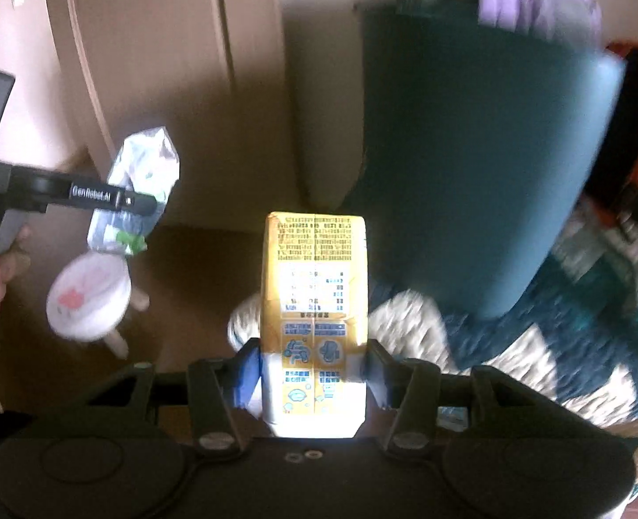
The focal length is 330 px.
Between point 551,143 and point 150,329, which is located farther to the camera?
point 150,329

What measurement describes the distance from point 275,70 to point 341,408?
74.6cm

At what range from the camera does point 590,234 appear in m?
0.442

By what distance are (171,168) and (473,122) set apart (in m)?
0.241

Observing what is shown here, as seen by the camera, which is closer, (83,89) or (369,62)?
(369,62)

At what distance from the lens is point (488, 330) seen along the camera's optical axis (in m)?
0.338

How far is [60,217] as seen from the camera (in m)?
1.230

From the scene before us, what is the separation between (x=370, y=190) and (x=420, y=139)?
101mm

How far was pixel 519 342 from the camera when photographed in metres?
0.323

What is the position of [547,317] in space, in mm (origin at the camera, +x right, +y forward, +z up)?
(291, 341, -72)

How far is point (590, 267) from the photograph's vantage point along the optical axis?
0.395 metres

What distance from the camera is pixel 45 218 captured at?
4.062 feet

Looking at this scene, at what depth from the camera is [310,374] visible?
0.121m

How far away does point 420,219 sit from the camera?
0.997ft

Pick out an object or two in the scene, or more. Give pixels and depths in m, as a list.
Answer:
- dark green bin (481,154): 0.222 m
- white round stool (87,295): 0.665 m

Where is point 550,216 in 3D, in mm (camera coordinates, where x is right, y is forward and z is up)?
(202, 233, 39)

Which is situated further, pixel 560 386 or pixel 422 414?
pixel 560 386

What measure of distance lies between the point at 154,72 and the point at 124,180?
2.394ft
